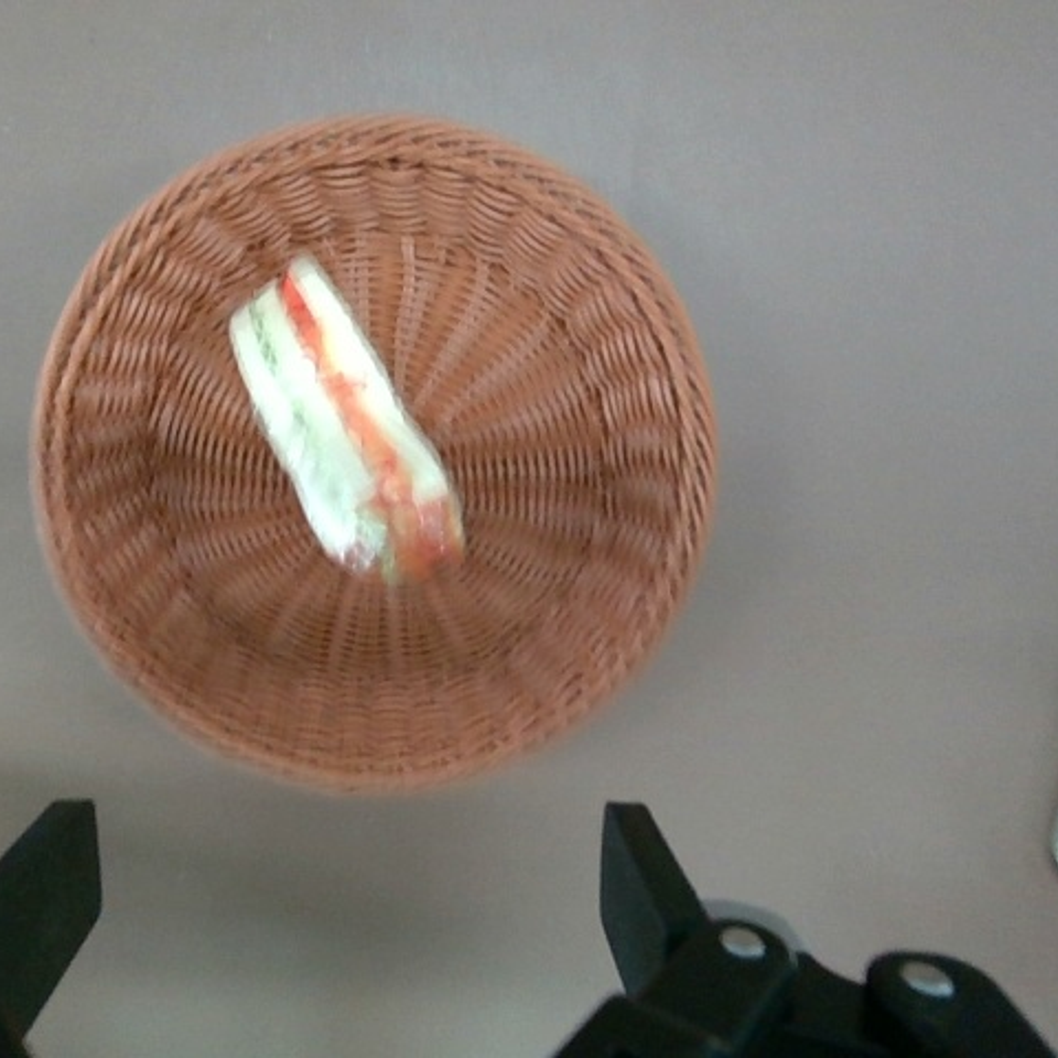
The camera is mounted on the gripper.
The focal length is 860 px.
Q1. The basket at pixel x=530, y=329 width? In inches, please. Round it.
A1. About 11 inches

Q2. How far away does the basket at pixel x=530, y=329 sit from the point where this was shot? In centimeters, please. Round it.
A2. About 39 centimeters

